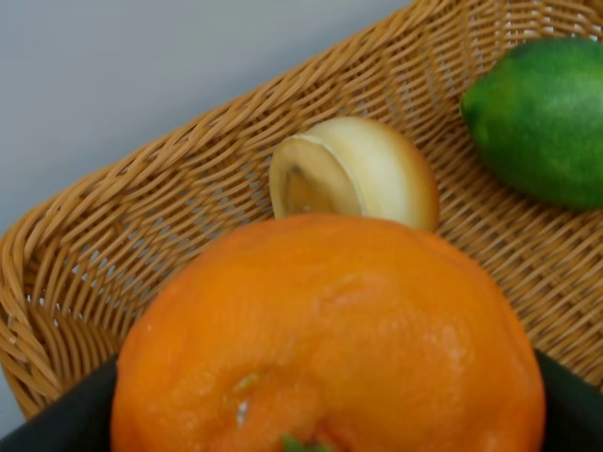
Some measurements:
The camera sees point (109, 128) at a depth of 28.8 cm.
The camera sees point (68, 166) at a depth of 29.0 cm.
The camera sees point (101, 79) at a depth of 27.0 cm.
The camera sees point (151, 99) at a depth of 29.0 cm.
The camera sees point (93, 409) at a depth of 9.6 cm.
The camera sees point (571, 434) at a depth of 9.3 cm.
